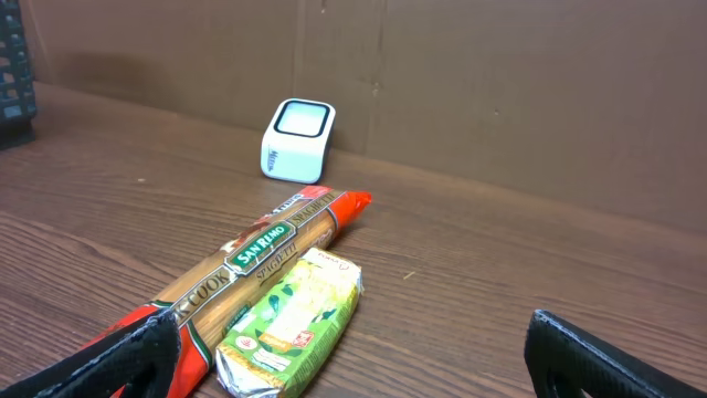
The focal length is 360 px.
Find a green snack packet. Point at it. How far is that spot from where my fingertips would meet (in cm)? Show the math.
Where the fingertips would meet: pixel (349, 329), depth ≈ 9.5 cm
Green snack packet: pixel (273, 349), depth ≈ 24.3 cm
Forward = object depth - fingertip depth = 24.3 - 9.5 = 14.8 cm
Right of the fingertips ≈ -5.2 cm
Down from the fingertips ≈ 6.9 cm
Distance = √(forward² + right² + down²) = √(14.8² + (-5.2)² + 6.9²) = 17.1 cm
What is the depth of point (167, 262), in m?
0.350
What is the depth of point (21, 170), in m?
0.465
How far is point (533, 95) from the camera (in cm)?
51.9
